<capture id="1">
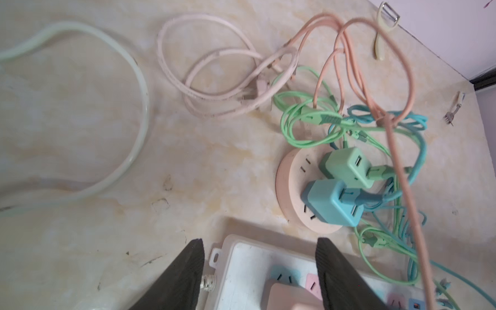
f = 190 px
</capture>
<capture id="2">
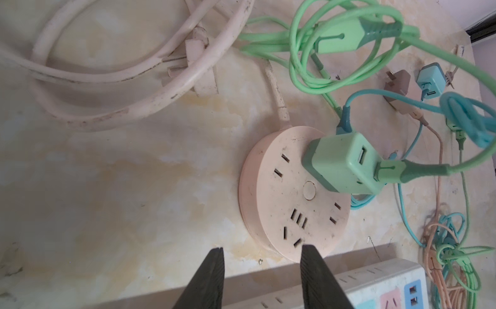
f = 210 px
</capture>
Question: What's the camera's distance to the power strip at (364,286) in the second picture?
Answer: 7.4 inches

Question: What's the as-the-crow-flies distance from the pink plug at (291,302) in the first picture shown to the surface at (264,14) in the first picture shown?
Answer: 13.0 inches

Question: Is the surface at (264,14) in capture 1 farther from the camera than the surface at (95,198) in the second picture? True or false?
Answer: true

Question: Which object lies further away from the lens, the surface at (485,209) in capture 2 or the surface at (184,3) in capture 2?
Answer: the surface at (485,209) in capture 2

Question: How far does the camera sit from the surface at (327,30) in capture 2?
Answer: 4.0 inches

